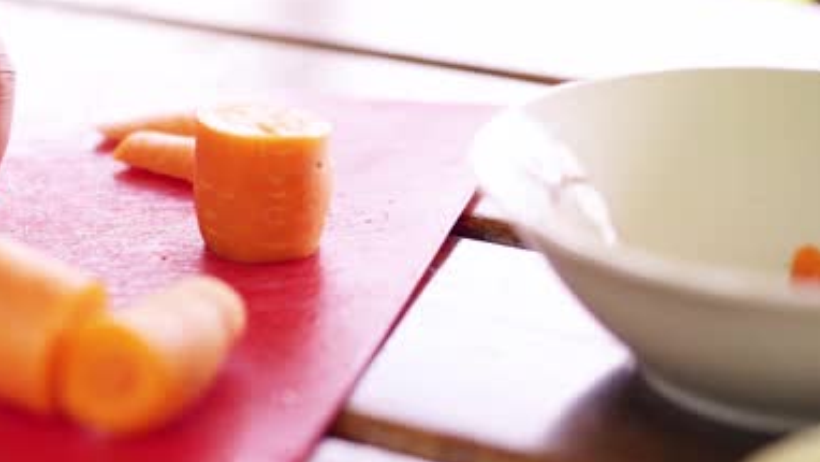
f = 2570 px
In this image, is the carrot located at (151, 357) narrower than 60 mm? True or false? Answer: True.
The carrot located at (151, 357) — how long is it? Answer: 56 mm.
